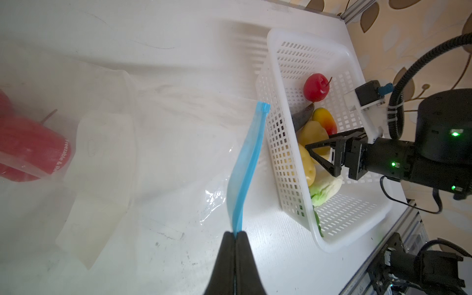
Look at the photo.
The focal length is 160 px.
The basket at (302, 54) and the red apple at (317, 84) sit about 82 mm from each other.
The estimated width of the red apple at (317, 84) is 58 mm.
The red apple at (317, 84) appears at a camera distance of 390 mm.
